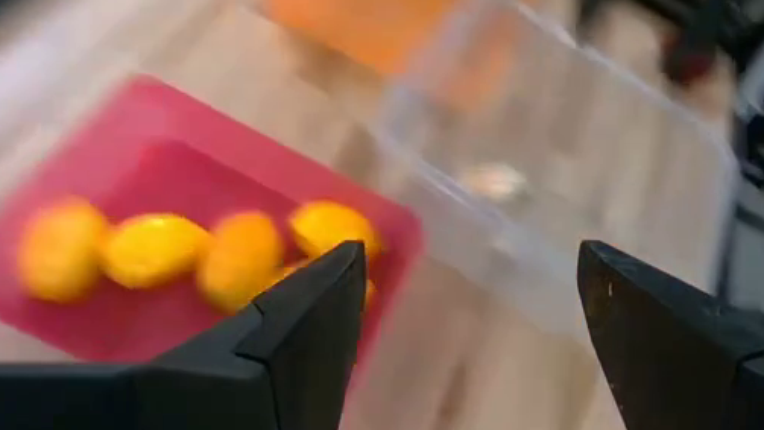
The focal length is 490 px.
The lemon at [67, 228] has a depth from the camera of 329 mm.
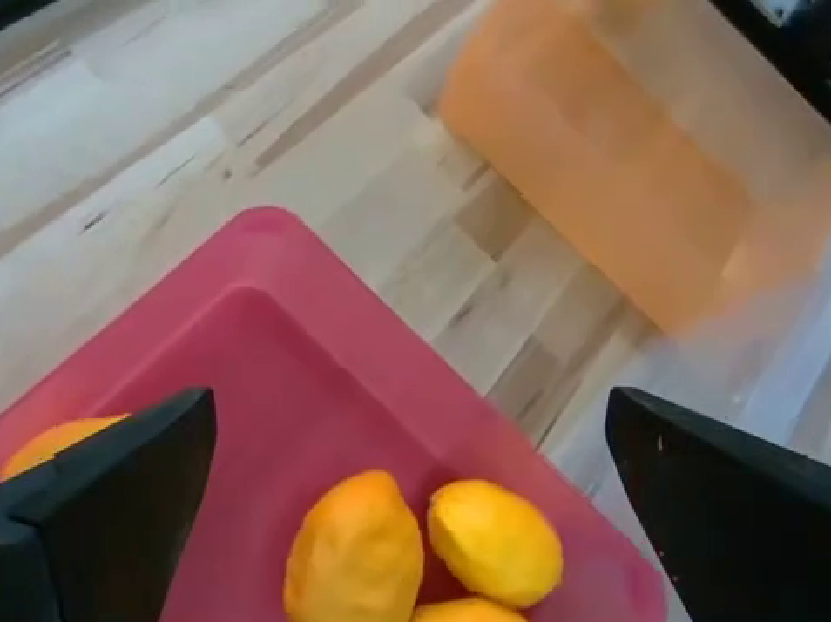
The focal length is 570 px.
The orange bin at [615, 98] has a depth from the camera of 421 mm.
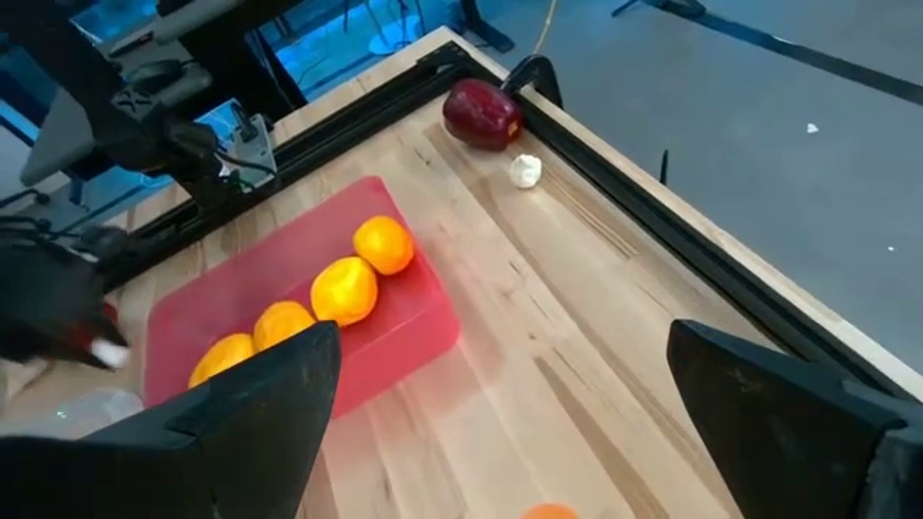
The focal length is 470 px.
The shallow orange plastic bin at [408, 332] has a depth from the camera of 345 mm.
